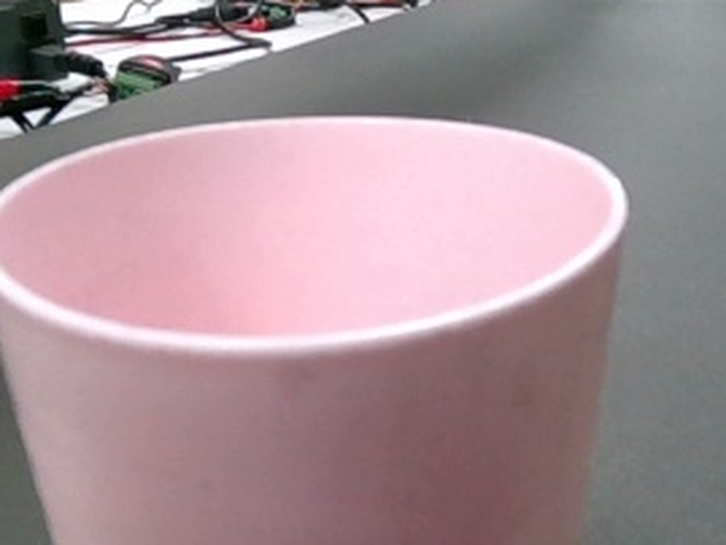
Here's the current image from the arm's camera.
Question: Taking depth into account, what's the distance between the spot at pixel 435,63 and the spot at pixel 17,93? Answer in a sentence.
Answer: That's roughly 28.5 centimeters.

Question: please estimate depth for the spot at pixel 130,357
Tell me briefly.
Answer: Around 8.9 centimeters.

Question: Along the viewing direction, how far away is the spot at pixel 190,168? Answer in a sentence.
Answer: Its depth is about 14.2 centimeters.

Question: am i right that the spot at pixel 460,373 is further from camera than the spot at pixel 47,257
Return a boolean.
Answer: False

